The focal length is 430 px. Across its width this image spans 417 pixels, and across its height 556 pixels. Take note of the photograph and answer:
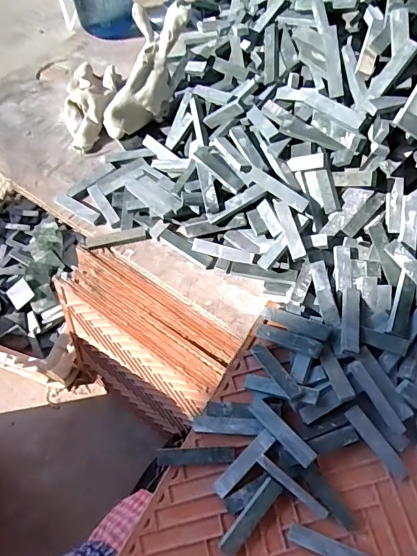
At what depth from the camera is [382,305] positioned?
376mm

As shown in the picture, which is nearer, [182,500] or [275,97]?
[182,500]

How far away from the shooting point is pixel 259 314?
1.339 ft

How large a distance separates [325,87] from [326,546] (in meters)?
0.375

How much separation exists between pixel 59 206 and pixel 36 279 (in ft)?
1.367

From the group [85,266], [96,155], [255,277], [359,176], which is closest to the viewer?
[359,176]

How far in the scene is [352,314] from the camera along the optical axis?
363mm

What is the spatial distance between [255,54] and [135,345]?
1.278 feet

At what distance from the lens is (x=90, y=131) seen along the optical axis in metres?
0.498

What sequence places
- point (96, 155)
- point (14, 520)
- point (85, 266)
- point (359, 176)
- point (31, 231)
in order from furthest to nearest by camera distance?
point (31, 231), point (14, 520), point (85, 266), point (96, 155), point (359, 176)

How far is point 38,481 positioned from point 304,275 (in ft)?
2.086

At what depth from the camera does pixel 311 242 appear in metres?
0.397

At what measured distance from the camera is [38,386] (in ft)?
2.698

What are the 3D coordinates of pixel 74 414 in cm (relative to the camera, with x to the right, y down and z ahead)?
(-24.9, 25.3, 80.5)

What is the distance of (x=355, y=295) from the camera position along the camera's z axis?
379mm

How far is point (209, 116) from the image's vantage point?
1.511ft

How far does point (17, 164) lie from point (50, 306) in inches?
16.07

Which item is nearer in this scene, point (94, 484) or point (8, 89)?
point (8, 89)

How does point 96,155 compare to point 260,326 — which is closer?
point 260,326

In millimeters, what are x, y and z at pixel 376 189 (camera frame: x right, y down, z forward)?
(150, -79, 385)

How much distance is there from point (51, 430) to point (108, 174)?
1.710 ft

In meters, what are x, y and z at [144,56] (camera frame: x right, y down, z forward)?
(-0.067, -0.231, 0.452)

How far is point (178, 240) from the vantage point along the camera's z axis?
0.450m
